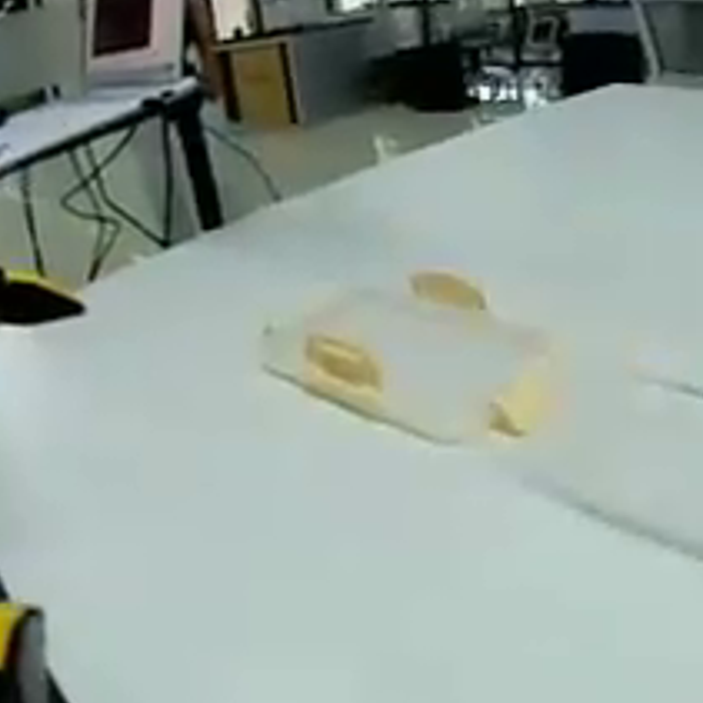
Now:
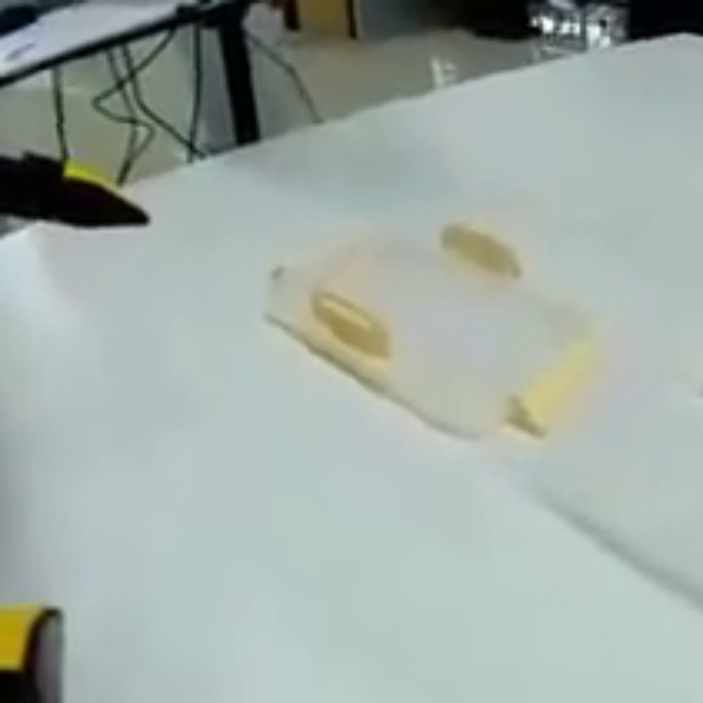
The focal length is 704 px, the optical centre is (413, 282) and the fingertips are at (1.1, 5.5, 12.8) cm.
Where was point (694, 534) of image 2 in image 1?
[675, 500]
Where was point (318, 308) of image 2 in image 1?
[311, 351]
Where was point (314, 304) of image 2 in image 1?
[308, 349]
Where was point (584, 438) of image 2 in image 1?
[562, 434]
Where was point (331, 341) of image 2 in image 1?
[324, 379]
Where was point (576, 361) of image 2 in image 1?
[543, 372]
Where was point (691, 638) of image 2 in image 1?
[684, 586]
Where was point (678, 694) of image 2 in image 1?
[682, 631]
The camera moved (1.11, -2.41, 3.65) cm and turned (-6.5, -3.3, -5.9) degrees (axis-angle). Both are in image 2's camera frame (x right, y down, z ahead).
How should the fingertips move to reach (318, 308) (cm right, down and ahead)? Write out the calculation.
Same point in image 1: (311, 351)
Lens distortion: small
With the camera's turn undone = (311, 351) rotated by (6.5, 3.3, 5.9) degrees = (350, 262)
Disparity in y = 262 - 308 = -46 px
Pixels from centre = 262 - 282 = -20 px
Depth = (focal length × move down - pixels from centre × move ahead) / disparity = (704 × (-2.41) - (-20) × 3.65) / (-46) = (-1696.64 - (-73)) / (-46) = -1623.64 / (-46) = 35.3 cm
Right of the camera = (x - centre x) × depth / focal length = (318 - 413) × 35.3 / 704 = -4.8 cm
Down from the camera = (y - centre y) × depth / focal length = (308 - 282) × 35.3 / 704 = 1.3 cm
From the fingertips = (right, down, depth) - fingertips = (-4.8, 1.3, 35.3) - (1.1, 5.5, 12.8) = (-5.9, -4.2, 22.5) cm
Between the fingers? no
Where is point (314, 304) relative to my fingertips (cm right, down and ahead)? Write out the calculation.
Same point in image 1: (308, 349)
Lens distortion: small
With the camera's turn undone = (308, 349) rotated by (6.5, 3.3, 5.9) degrees = (347, 260)
Disparity in y = 260 - 304 = -44 px
Pixels from centre = 260 - 282 = -22 px
Depth = (focal length × move down - pixels from centre × move ahead) / disparity = (704 × (-2.41) - (-22) × 3.65) / (-44) = (-1696.64 - (-80.3)) / (-44) = -1616.34 / (-44) = 36.7 cm
Right of the camera = (x - centre x) × depth / focal length = (314 - 413) × 36.7 / 704 = -5.2 cm
Down from the camera = (y - centre y) × depth / focal length = (304 - 282) × 36.7 / 704 = 1.1 cm
From the fingertips = (right, down, depth) - fingertips = (-5.2, 1.1, 36.7) - (1.1, 5.5, 12.8) = (-6.3, -4.4, 23.9) cm
Between the fingers? no
